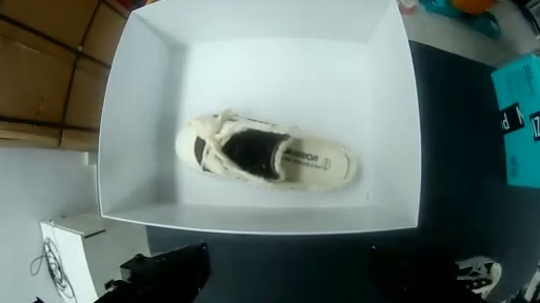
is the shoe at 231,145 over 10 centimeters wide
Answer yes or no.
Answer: No.
